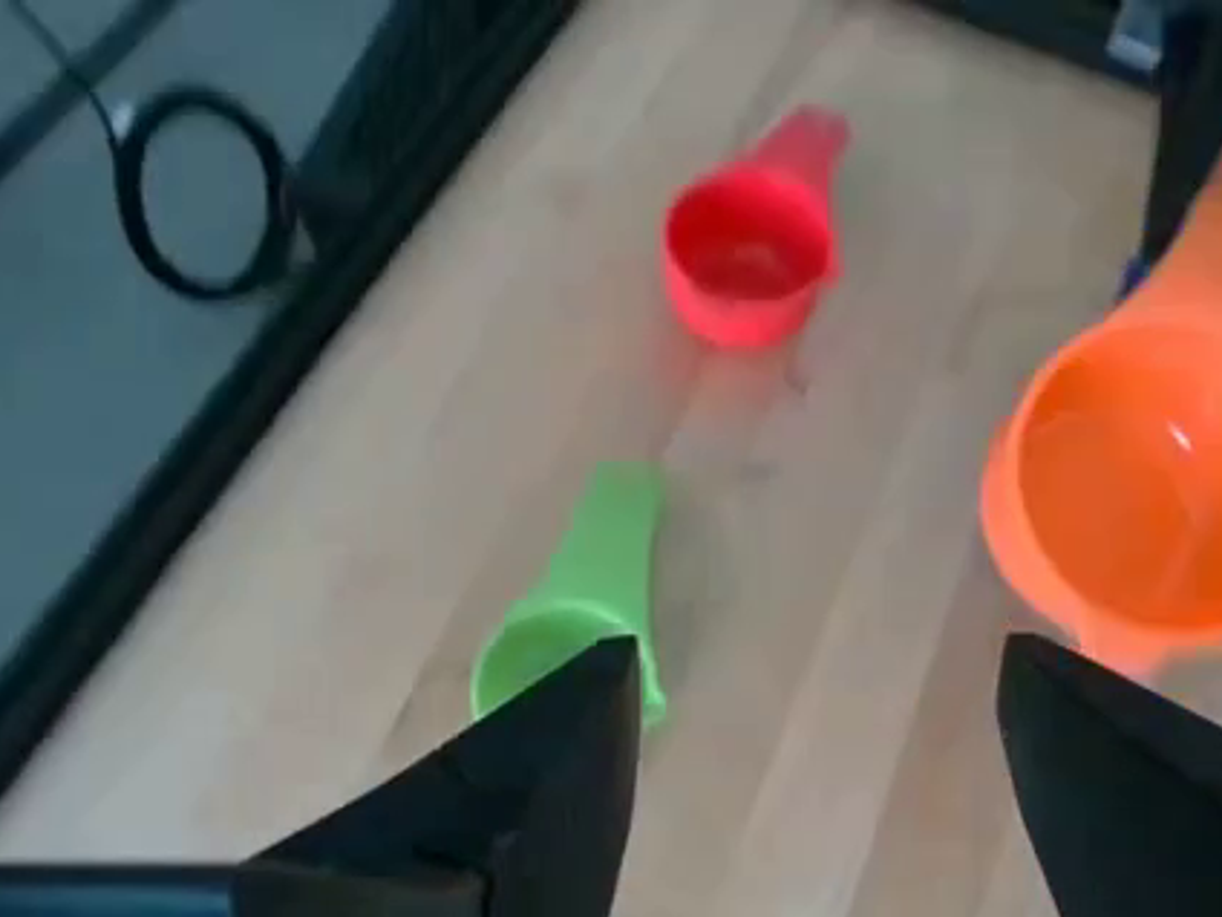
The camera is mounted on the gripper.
[request] If the orange cup at (x=1168, y=488) is dragged toward the red cup at (x=750, y=235), which side of the orange cup at (x=1168, y=488) trails, right or left?
[reply] right
[request] If this photo were flipped upside down, would the green cup at (x=583, y=607) appear below the red cup at (x=750, y=235)?
[reply] no
[request] Suppose one were moved onto the camera's line of sight to the other, both keeping their distances. Which of the orange cup at (x=1168, y=488) or the green cup at (x=583, y=607) would do the blocking?
[reply] the orange cup
[request] Subtracting the camera distance of the orange cup at (x=1168, y=488) from that of the red cup at (x=750, y=235), is the result negative or positive?
[reply] positive
[request] Which way could the orange cup at (x=1168, y=488) slide in the image and risk hitting the red cup at (x=750, y=235), right or left?
[reply] left
[request] Sorting by position in the frame with the lowest in the image listed first, which of the green cup at (x=583, y=607) or the red cup at (x=750, y=235) comes first?
[reply] the green cup
